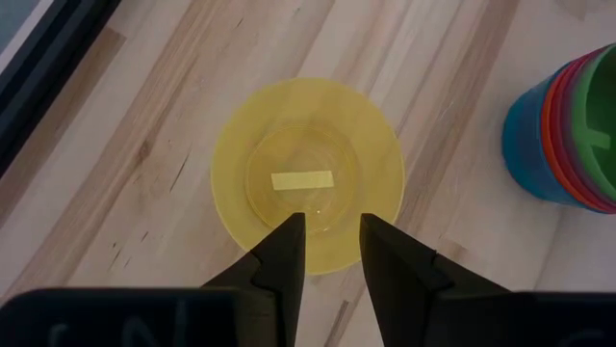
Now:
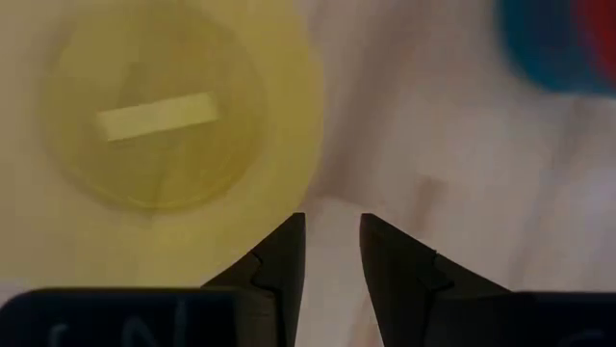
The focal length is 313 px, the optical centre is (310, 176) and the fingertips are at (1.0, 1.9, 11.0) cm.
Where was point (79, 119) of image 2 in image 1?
[261, 175]
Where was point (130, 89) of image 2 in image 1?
[290, 163]
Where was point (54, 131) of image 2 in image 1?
[247, 180]
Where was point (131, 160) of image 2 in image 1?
[282, 202]
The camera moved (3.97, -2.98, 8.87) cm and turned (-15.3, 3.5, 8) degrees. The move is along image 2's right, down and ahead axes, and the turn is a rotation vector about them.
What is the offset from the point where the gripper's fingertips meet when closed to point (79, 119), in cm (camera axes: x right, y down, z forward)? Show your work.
Same point in image 1: (261, 175)
Lens distortion: small
Corrected for the turn = (261, 175) rotated by (15.3, -3.5, -8) degrees = (233, 98)
Parallax in x = 233 - 79 = 154 px
Pixels from centre = 233 - 310 = -77 px
Depth = (focal length * move right - pixels from centre * move ahead) / parallax = (313 * 3.97 - (-77) * 8.87) / 154 = (1242.61 - (-682.99)) / 154 = 1925.6 / 154 = 12.5 cm
Right of the camera ~ -9.4 cm
Down from the camera ~ -2.3 cm
From the fingertips = (right, down, depth) - fingertips = (-9.4, -2.3, 12.5) - (1.0, 1.9, 11.0) = (-10.4, -4.2, 1.5) cm
Between the fingers? no
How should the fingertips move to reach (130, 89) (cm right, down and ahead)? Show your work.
Same point in image 1: (290, 163)
Lens distortion: small
Corrected for the turn = (290, 163) rotated by (15.3, -3.5, -8) degrees = (261, 81)
Parallax in x = 261 - 130 = 131 px
Pixels from centre = 261 - 310 = -49 px
Depth = (focal length * move right - pixels from centre * move ahead) / parallax = (313 * 3.97 - (-49) * 8.87) / 131 = (1242.61 - (-434.63)) / 131 = 1677.24 / 131 = 12.8 cm
Right of the camera = (x - centre x) * depth / focal length = (130 - 310) * 12.8 / 313 = -7.4 cm
Down from the camera = (y - centre y) * depth / focal length = (89 - 176) * 12.8 / 313 = -3.6 cm
From the fingertips = (right, down, depth) - fingertips = (-7.4, -3.6, 12.8) - (1.0, 1.9, 11.0) = (-8.4, -5.5, 1.8) cm
Between the fingers? no
